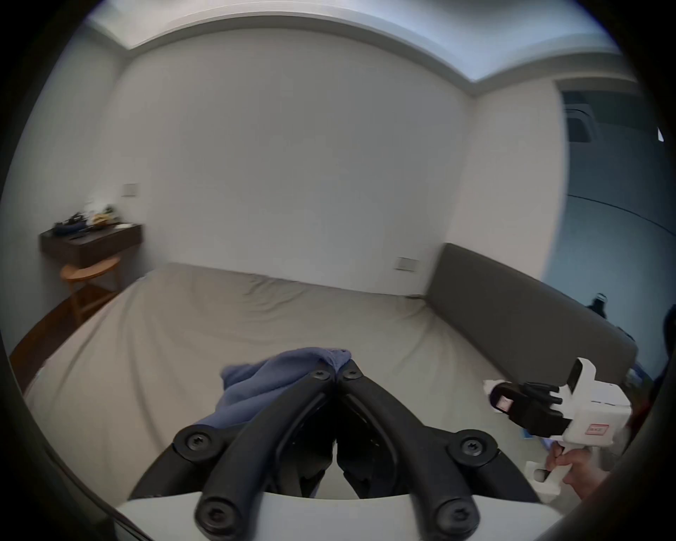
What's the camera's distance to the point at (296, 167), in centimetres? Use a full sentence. Measured from the camera, the point at (296, 167) is 108.7 cm away.
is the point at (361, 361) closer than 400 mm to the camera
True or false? false
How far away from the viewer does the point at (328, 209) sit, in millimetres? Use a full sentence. The estimated depth of the point at (328, 209) from the camera is 1211 mm.
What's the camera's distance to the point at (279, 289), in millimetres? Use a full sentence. The distance from the camera to the point at (279, 289) is 1179 mm.
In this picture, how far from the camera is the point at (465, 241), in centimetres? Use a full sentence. The point at (465, 241) lies at roughly 123.6 cm from the camera.
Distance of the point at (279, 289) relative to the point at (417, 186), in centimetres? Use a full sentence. A straight line from the point at (417, 186) to the point at (279, 289) would be 115.3 cm long.
